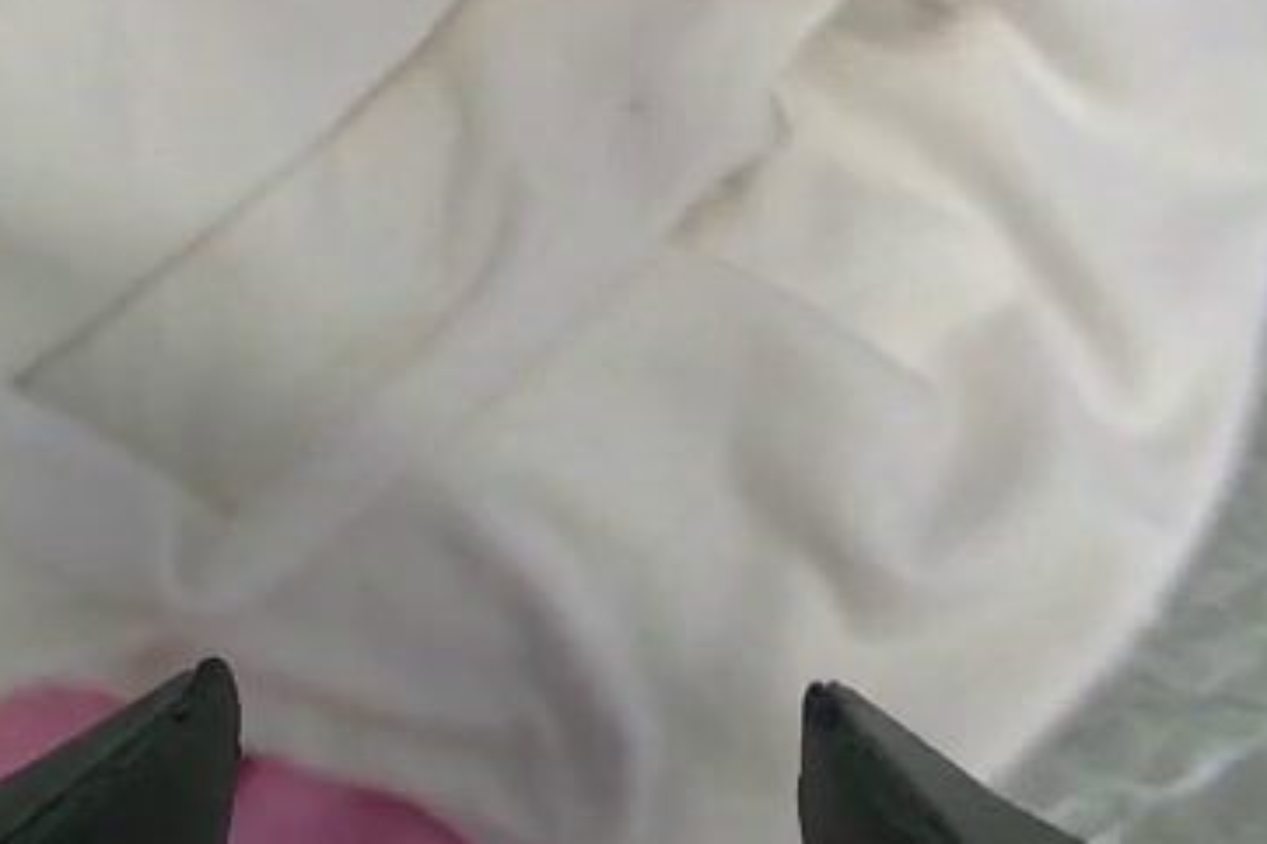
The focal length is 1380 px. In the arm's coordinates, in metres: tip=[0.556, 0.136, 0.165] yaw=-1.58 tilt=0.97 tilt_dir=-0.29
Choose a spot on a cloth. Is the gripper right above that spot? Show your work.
Cloth: at (547, 229)
Where the gripper would land: (388, 677)
Gap right in the picture ≈ 0.017 m
Gap up in the picture ≈ 0.064 m
Picture right, in the arm's axes = (cos(yaw), sin(yaw)) = (cos(-1.58), sin(-1.58)) = (-0.009, -1.000)
Picture up, in the arm's axes = (-sin(yaw), cos(yaw)) = (1.000, -0.009)
Move = gap right × picture right + gap up × picture up = 0.017 × (-0.009, -1.000) + 0.064 × (1.000, -0.009) = (0.064, -0.018) m
New position = tip + move = (0.556, 0.136) + (0.064, -0.018) = (0.620, 0.118) m
Distance to move = √(0.064² + (-0.018)²) = 0.066 m
Lined up (within 0.02 m)? 0.066 ≥ 0.02, so no
